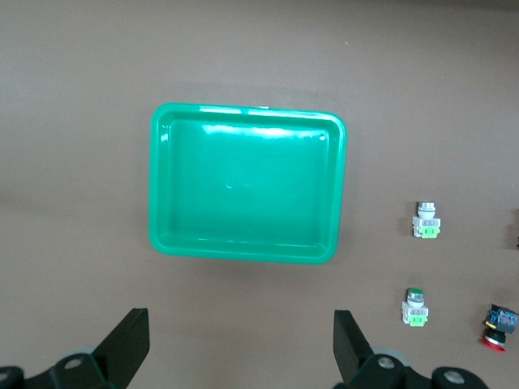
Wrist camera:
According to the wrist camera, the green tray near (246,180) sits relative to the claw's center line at 59 millimeters up.
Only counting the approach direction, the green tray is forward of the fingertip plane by 406 millimeters.
